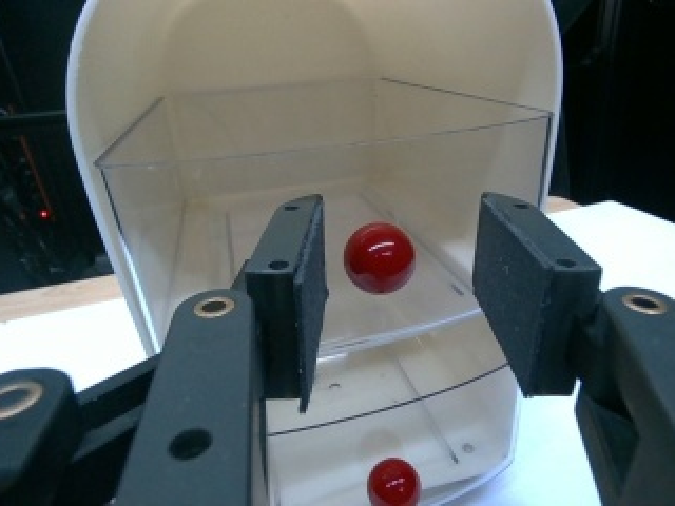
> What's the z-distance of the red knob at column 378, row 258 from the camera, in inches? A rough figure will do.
4
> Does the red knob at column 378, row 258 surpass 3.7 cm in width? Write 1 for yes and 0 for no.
0
